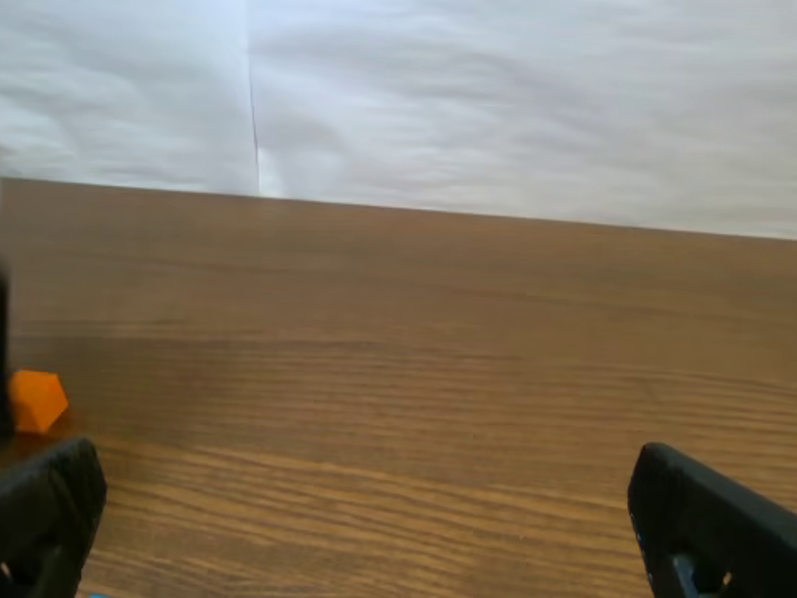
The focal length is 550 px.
Would the gripper have to move left or right to meet the orange cube at pixel (x=37, y=392)?
left

The orange cube at pixel (x=37, y=392): how far in front of the fingers, along the direction the hand points in cm? Digits only.
18.6

